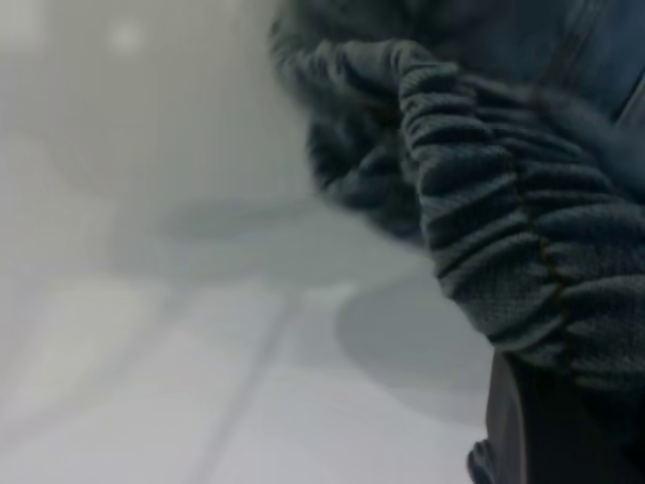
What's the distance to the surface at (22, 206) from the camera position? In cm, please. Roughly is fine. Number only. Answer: 25
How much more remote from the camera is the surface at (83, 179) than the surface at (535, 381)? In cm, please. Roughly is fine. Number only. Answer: 15
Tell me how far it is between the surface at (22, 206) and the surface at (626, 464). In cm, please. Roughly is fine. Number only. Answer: 24
